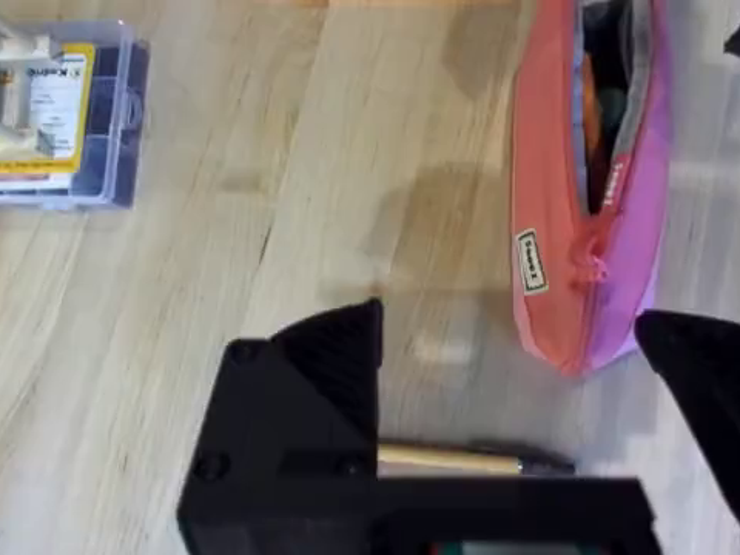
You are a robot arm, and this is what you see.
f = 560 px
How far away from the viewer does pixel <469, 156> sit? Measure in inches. Approximately 15.1 inches.
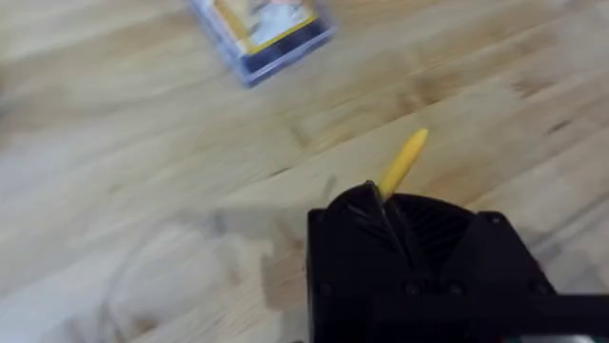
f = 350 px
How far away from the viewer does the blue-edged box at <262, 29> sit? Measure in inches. Approximately 15.6 inches.
